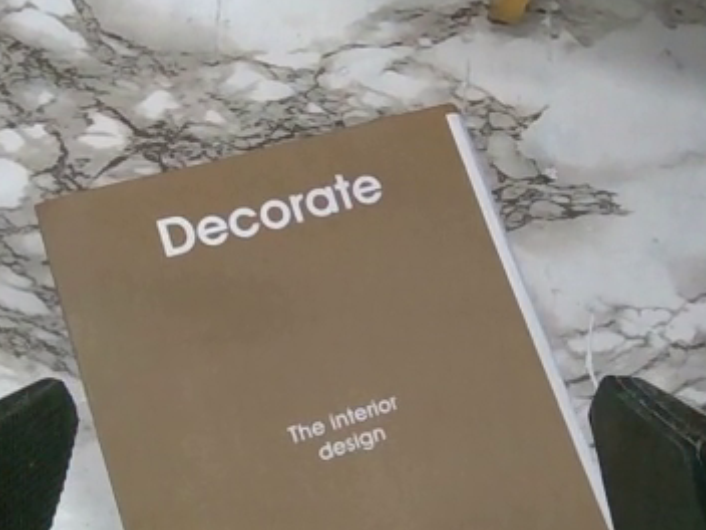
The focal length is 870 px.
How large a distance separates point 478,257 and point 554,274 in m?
0.06

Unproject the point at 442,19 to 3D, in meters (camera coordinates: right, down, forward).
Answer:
(0.040, -0.109, 0.389)

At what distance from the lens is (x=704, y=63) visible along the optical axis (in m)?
0.40

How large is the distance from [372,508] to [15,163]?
190mm

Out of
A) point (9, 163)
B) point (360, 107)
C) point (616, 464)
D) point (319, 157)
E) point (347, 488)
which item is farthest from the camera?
point (360, 107)

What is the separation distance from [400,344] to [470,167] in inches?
2.88

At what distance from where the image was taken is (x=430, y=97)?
14.83 inches

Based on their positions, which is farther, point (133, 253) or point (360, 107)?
point (360, 107)

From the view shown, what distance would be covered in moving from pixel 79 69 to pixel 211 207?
0.327ft

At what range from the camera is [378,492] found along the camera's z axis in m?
0.28

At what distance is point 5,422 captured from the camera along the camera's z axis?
12.3cm

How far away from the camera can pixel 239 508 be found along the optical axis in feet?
0.91

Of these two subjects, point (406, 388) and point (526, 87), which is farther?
point (526, 87)

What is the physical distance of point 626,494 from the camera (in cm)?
13.3

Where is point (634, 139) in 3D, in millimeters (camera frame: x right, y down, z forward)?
(126, -56, 386)

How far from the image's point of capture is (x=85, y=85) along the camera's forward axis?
354mm

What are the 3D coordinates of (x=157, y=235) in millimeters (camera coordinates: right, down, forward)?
(-66, -10, 298)

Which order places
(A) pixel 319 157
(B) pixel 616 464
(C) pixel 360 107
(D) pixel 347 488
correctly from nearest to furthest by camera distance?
(B) pixel 616 464 < (D) pixel 347 488 < (A) pixel 319 157 < (C) pixel 360 107

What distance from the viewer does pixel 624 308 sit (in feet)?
1.18

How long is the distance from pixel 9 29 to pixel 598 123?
252 mm

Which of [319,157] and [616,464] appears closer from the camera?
[616,464]

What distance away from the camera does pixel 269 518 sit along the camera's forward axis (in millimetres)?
277

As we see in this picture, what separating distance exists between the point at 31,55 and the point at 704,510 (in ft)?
1.07
